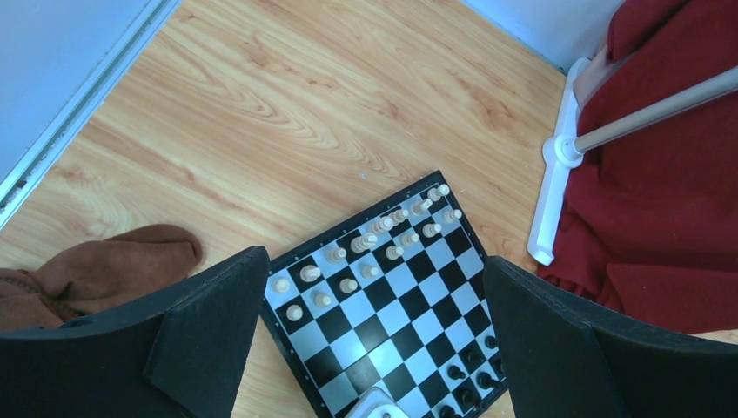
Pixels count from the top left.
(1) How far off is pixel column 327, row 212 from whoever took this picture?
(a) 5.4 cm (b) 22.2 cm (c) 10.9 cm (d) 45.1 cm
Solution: (d)
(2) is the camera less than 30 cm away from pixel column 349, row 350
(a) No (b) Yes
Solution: (a)
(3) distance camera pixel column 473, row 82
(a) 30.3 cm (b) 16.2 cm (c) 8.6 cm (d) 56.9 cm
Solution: (d)
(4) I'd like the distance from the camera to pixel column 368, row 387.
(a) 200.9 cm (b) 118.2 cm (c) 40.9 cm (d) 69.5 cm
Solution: (c)
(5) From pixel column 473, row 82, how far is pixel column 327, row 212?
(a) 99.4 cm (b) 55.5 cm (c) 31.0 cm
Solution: (c)
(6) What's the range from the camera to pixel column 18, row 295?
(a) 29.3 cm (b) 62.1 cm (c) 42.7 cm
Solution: (a)
